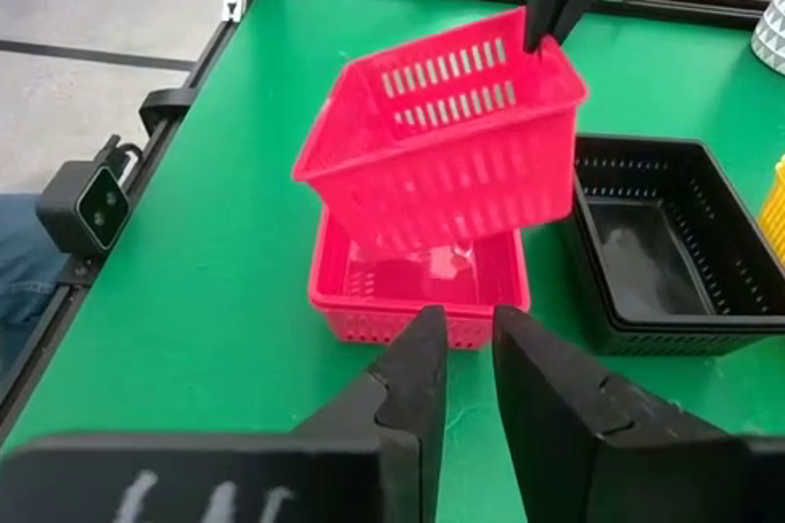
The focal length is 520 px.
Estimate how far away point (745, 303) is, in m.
0.311
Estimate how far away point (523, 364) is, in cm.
8.2
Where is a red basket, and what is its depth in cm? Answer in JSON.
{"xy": [415, 285], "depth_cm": 33.7}
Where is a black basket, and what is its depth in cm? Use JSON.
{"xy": [676, 250], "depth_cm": 37.4}
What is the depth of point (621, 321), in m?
0.272
